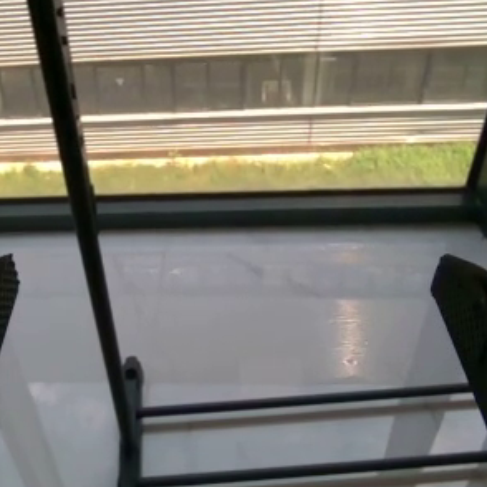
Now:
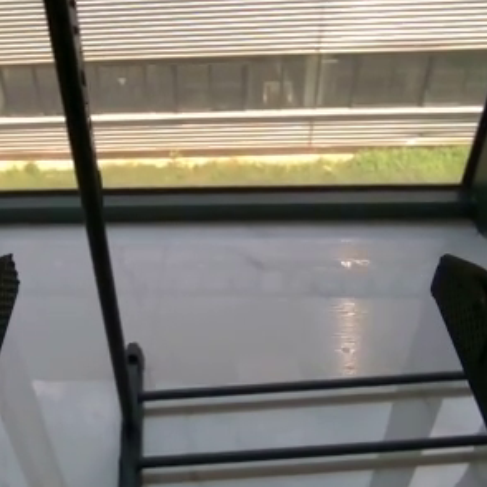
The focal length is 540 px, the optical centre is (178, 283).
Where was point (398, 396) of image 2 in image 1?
[400, 410]
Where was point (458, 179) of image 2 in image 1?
[462, 182]
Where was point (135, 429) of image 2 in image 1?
[133, 448]
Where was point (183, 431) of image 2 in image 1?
[181, 447]
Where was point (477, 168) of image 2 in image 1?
[482, 169]
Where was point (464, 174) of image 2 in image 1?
[468, 177]
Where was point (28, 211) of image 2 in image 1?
[24, 217]
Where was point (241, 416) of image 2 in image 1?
[240, 431]
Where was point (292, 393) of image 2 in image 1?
[293, 407]
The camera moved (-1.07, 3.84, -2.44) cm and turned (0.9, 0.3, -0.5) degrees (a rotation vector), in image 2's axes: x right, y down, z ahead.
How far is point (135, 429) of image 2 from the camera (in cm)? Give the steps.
Match in image 1: (133, 448)
Lens distortion: small
Corrected for the turn = (133, 448) rotated by (-0.9, -0.3, 0.5) degrees = (128, 457)
Parallax in y = 457 - 429 = 28 px
Pixels from centre = 457 - 283 = 174 px
Depth = (focal length * move down - pixels from centre * move ahead) / parallax = (540 * 3.84 - 174 * (-2.44)) / 28 = (2073.6 - (-424.56)) / 28 = 2498.16 / 28 = 89.2 cm
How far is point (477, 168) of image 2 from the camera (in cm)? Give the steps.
Match in image 1: (482, 169)
Lens distortion: small
Corrected for the turn = (482, 169) rotated by (-0.9, -0.3, 0.5) degrees = (478, 181)
Parallax in y = 181 - 168 = 13 px
Pixels from centre = 181 - 283 = -102 px
Depth = (focal length * move down - pixels from centre * move ahead) / parallax = (540 * 3.84 - (-102) * (-2.44)) / 13 = (2073.6 - 248.88) / 13 = 1824.72 / 13 = 140.4 cm
